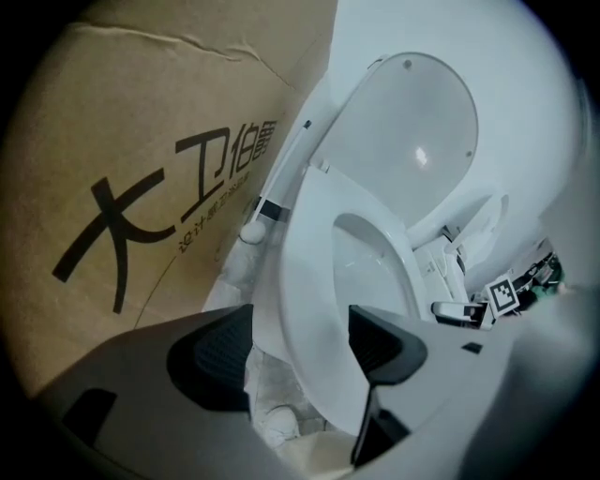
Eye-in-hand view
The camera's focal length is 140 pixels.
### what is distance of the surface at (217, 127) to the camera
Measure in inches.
3.5 in.

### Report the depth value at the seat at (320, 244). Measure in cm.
16.9 cm.

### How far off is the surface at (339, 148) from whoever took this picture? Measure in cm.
25.8 cm.

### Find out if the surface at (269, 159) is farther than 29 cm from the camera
Yes.

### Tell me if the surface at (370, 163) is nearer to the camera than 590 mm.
Yes.

